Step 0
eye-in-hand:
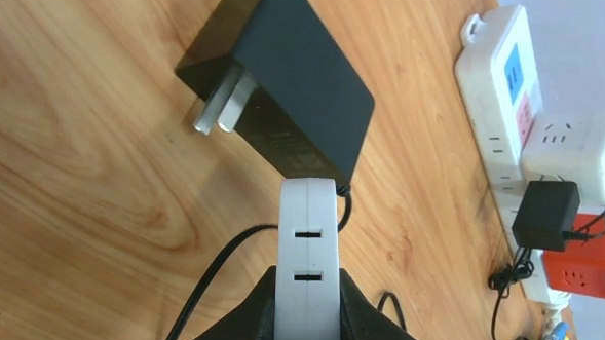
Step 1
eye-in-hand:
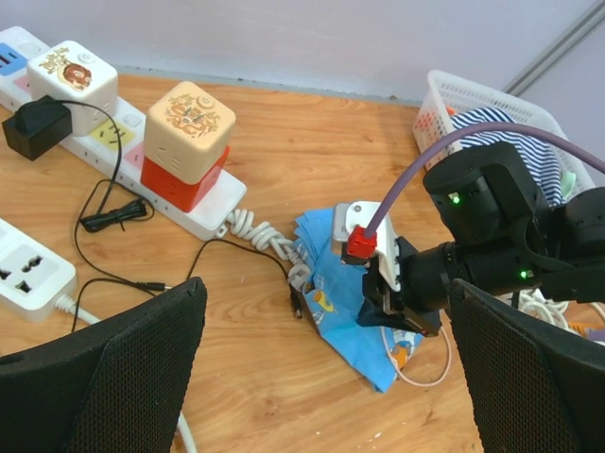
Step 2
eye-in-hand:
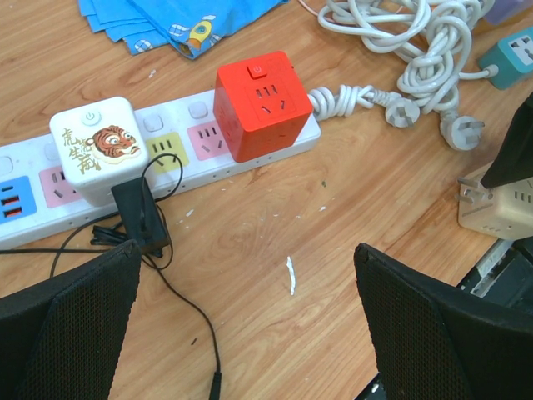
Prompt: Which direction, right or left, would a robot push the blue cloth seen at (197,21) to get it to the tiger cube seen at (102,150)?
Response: left

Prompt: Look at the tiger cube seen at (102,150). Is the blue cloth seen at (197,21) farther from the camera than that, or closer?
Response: farther

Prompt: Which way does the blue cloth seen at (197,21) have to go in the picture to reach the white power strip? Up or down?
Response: down

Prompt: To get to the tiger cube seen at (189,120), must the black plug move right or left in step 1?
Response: right

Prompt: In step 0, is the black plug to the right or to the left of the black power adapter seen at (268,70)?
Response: right

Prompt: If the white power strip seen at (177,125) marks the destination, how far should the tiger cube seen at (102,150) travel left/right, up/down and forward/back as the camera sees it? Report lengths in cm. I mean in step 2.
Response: right 3.6 cm, up 3.4 cm, forward 7.8 cm

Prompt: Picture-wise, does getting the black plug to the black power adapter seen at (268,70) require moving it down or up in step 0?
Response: up

